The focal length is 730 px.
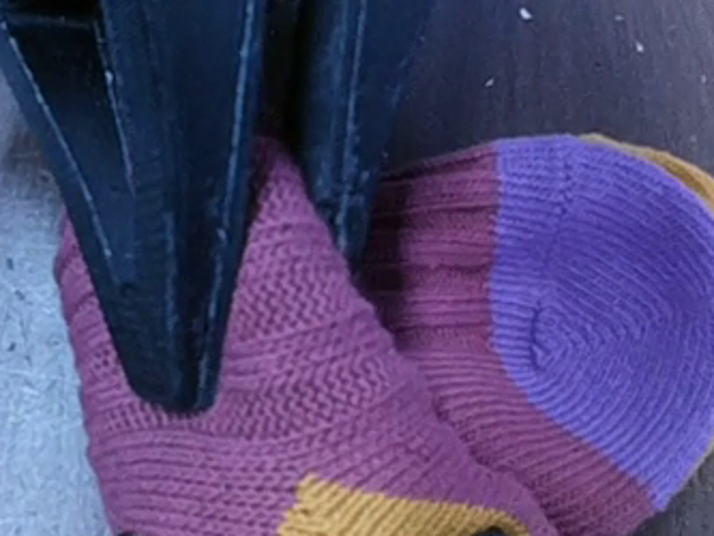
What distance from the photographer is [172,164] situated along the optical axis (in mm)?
76

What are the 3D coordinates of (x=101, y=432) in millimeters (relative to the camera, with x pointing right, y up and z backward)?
(-35, -23, -95)

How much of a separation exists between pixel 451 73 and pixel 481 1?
26 millimetres

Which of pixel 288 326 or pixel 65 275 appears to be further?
pixel 65 275

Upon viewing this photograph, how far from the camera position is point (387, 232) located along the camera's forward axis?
0.408 ft

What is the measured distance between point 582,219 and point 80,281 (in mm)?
81

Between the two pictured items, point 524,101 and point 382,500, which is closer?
point 382,500

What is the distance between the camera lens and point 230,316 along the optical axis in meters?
0.084

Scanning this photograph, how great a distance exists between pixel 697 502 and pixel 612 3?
12.5cm

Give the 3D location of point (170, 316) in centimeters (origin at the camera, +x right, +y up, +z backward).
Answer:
(-2.1, -0.6, -8.2)

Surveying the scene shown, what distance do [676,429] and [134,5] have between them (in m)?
0.099

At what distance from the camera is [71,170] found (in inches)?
3.57

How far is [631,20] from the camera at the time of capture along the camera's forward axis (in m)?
0.175

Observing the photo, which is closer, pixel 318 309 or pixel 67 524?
pixel 318 309

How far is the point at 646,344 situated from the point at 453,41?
85 mm

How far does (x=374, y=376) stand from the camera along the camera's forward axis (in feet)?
0.285

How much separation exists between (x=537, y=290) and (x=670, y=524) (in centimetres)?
5.6

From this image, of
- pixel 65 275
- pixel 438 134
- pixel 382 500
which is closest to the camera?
pixel 382 500

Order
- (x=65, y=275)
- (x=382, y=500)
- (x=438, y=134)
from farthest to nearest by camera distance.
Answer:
1. (x=438, y=134)
2. (x=65, y=275)
3. (x=382, y=500)

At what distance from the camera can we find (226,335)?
0.084 metres

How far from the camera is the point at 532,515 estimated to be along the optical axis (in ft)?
0.311

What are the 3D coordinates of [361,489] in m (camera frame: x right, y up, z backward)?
(0.001, -0.026, -0.082)

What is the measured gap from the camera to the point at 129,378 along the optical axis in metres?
0.091
